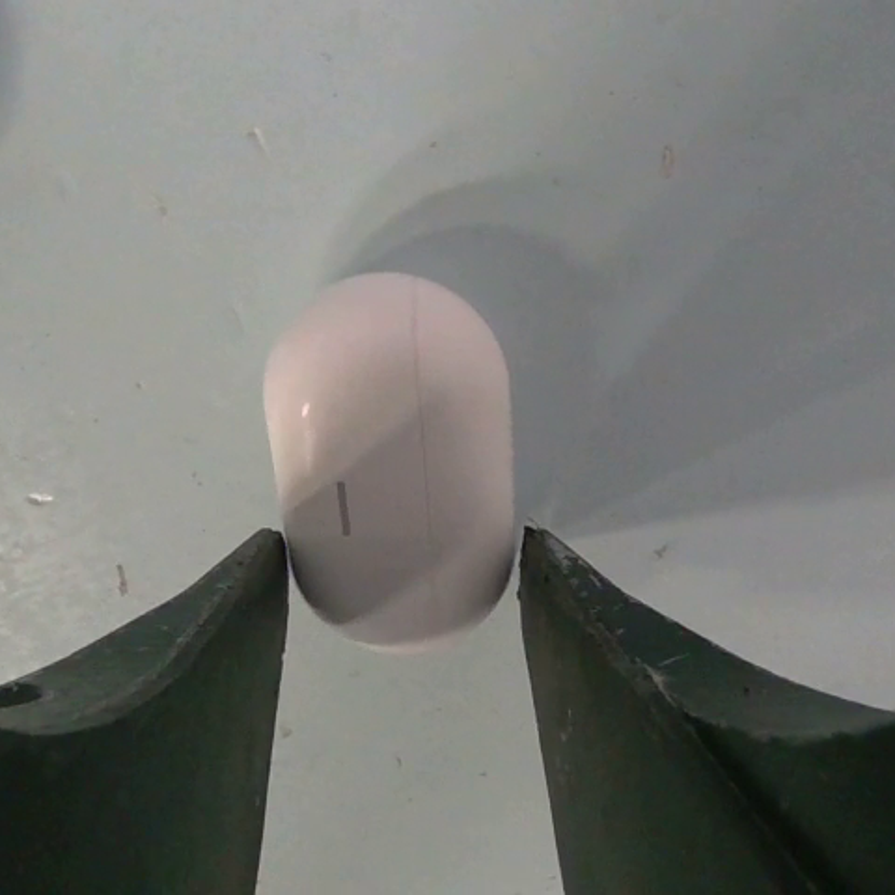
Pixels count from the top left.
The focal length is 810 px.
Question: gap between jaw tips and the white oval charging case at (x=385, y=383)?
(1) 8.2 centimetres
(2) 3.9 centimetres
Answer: 2

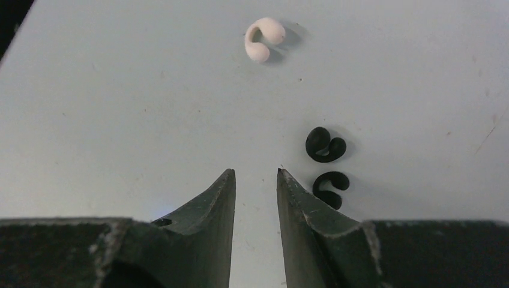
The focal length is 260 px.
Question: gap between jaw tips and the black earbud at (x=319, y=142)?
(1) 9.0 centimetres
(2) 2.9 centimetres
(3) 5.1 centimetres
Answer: 3

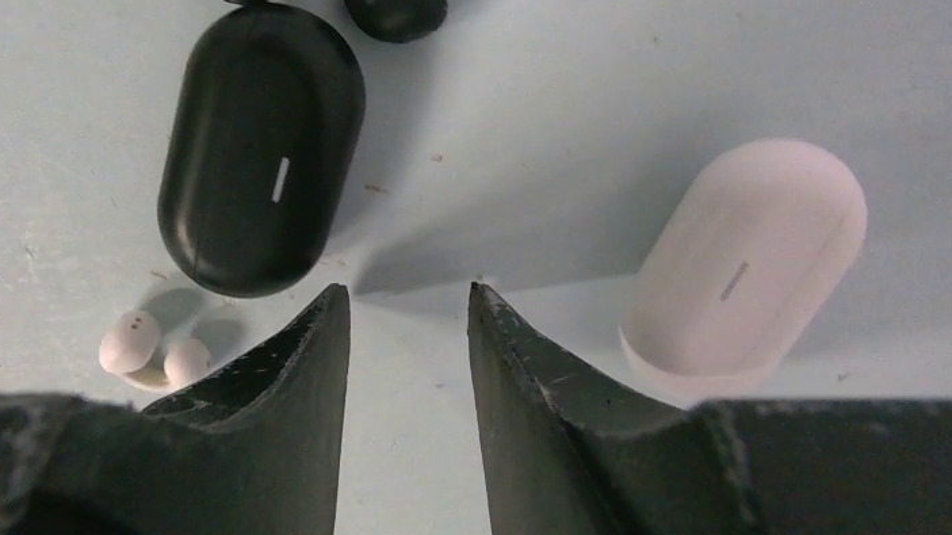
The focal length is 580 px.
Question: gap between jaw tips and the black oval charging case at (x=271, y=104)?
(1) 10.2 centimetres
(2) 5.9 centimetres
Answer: 2

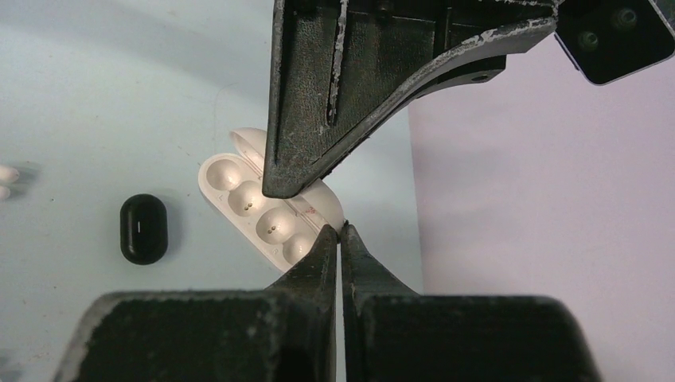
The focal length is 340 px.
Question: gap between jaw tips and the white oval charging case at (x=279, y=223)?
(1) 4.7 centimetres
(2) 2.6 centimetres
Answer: 2

